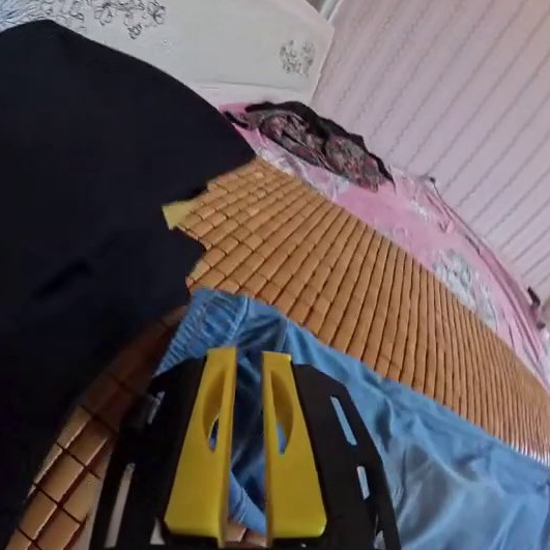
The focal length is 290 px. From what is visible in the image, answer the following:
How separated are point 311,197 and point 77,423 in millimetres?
738

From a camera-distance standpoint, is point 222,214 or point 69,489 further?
point 222,214

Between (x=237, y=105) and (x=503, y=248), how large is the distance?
1.863 m

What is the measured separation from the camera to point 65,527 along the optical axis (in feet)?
0.440

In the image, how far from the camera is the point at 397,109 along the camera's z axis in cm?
167.6

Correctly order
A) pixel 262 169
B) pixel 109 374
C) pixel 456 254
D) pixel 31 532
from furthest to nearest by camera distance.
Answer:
pixel 456 254 → pixel 262 169 → pixel 109 374 → pixel 31 532

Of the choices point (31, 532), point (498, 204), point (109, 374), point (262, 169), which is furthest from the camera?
point (498, 204)

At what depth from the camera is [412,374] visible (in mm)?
451

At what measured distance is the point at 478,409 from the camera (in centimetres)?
47.3

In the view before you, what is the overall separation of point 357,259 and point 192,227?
1.195ft

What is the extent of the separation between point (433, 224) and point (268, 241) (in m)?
0.997

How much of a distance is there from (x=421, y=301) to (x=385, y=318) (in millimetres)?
177

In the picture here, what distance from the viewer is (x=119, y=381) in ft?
0.822

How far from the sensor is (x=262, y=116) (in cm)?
112.4

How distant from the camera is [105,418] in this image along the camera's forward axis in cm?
21.8

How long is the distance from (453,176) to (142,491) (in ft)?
7.103

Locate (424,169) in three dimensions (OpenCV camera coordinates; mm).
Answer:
(974, -738, 1780)

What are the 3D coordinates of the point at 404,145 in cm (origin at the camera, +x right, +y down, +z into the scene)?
(83.8, -88.1, 177.0)

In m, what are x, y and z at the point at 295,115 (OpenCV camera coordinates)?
(0.095, -0.694, 1.194)

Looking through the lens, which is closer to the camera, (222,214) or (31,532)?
(31,532)

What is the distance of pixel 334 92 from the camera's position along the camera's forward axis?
5.876 ft

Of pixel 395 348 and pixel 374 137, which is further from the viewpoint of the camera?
pixel 374 137

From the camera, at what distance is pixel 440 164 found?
5.615 ft
